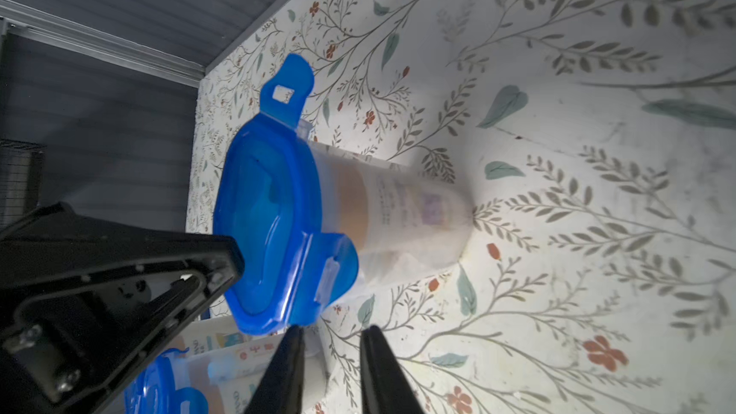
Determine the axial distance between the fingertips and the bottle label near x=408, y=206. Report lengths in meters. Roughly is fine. Roughly 0.06 m.
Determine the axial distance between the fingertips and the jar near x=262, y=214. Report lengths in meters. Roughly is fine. Roughly 0.04 m.
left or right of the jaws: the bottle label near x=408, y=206 Right.
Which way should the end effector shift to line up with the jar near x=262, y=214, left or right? Left.
